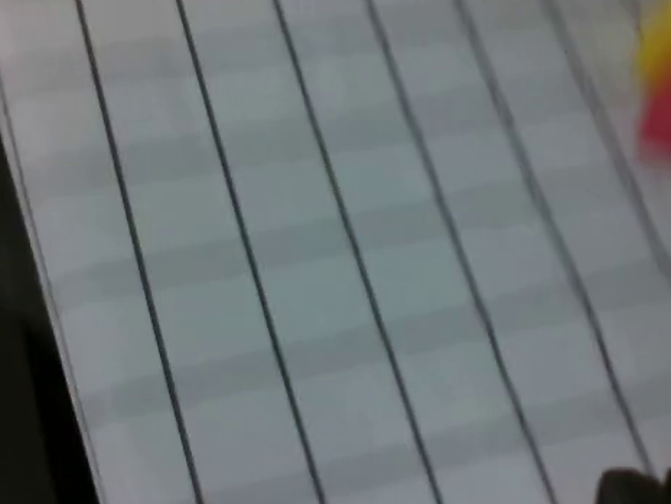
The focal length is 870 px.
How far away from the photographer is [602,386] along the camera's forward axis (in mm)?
324

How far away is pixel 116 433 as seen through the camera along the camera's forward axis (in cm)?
29.4

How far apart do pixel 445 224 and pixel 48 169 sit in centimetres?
15.1

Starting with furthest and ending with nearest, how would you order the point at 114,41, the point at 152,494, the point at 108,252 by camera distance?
the point at 114,41, the point at 108,252, the point at 152,494

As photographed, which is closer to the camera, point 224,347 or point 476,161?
point 224,347

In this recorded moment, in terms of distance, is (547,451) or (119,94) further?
(119,94)

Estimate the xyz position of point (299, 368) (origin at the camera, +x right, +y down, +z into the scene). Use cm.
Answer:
(-1.3, 4.2, 30.9)

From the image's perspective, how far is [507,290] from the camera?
333 millimetres

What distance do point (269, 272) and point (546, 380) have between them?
0.358 ft

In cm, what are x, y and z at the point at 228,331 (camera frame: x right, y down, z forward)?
(-3.8, 2.8, 31.2)

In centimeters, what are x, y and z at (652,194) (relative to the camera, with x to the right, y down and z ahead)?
(12.7, -2.3, 35.9)

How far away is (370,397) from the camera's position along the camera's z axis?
309mm

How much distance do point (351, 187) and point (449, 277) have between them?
0.169ft

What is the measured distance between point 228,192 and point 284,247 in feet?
0.100

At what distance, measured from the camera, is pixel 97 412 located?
29.6 cm

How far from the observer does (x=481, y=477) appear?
0.305m

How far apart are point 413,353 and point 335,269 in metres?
0.042

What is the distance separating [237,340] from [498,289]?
0.101m

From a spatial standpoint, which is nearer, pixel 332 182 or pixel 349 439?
pixel 349 439

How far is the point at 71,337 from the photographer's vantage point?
304mm

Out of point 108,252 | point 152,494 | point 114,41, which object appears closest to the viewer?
point 152,494

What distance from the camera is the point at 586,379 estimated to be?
0.324 metres

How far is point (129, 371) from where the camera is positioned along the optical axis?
30.2 cm
